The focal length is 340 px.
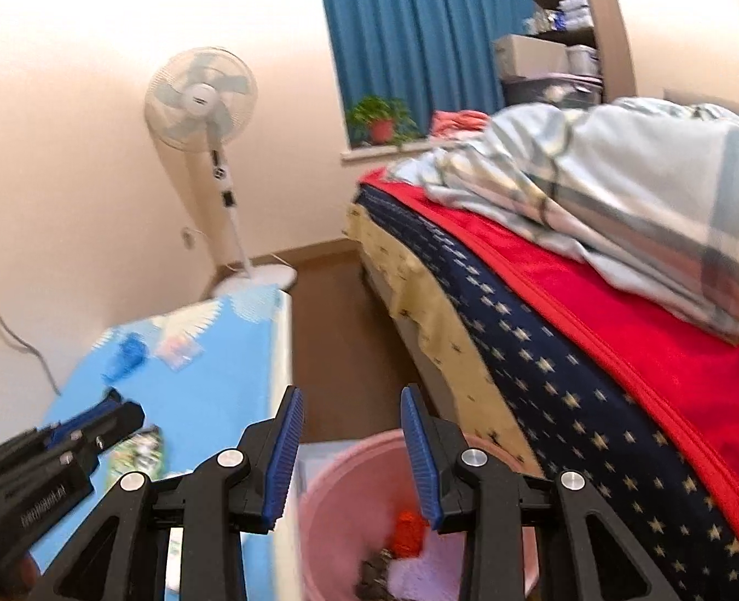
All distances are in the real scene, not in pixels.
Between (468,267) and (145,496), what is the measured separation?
0.377m

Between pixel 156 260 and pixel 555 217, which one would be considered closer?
pixel 555 217

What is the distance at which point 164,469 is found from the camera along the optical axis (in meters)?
0.297

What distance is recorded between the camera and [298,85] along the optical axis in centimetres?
130.7

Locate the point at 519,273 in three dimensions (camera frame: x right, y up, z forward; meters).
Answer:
(0.159, 0.030, 0.330)

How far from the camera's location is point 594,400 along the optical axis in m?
0.194

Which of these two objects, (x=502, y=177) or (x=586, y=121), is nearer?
(x=586, y=121)

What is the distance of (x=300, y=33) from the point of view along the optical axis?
3.887 feet

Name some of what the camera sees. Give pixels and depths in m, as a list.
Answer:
- pink bin (335, 525): 0.333 m
- bed (598, 338): 0.221 m
- red scrap (409, 533): 0.399 m

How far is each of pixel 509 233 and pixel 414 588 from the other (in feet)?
1.675

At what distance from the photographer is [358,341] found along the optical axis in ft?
3.580

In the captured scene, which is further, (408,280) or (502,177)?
(408,280)

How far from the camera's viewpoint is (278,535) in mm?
229

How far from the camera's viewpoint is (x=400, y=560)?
37.5 centimetres

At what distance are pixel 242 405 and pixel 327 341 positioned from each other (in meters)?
0.728

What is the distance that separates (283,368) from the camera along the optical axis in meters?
0.447

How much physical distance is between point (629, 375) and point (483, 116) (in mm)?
1820

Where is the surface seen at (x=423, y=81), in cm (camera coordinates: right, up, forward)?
(38.5, 149.1, 193.1)
